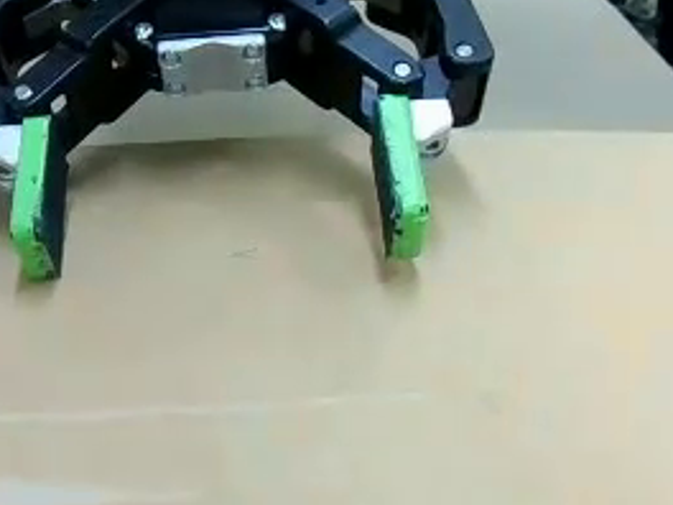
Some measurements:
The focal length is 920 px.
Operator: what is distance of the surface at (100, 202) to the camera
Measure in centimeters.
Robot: That's 25.3 cm.
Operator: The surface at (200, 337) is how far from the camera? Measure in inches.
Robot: About 7.9 in from the camera.
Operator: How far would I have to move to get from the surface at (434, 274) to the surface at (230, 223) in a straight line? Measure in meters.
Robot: approx 0.056 m
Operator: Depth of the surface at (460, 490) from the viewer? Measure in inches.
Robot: I'd estimate 6.6 in.
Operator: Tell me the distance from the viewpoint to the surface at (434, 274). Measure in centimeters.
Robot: About 22.4 cm.
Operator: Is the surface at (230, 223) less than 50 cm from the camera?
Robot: Yes
